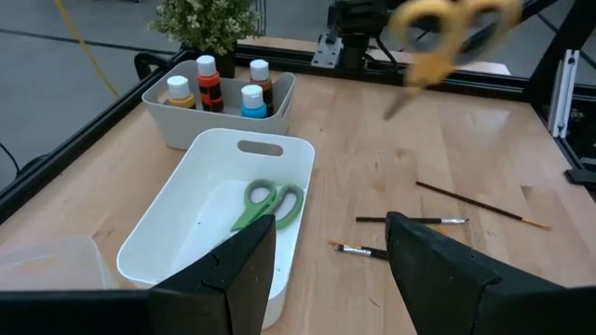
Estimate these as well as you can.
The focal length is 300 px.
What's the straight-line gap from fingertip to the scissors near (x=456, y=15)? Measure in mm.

170

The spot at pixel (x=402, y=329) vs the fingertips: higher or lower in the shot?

lower

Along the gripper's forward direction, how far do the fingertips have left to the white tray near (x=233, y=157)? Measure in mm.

266

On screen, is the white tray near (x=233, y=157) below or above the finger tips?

above

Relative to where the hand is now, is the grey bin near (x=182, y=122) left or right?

left

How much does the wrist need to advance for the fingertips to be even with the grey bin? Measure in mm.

309

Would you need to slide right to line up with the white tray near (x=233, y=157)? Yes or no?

no

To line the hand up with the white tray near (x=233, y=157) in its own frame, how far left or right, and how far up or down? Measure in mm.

left 96, then down 59

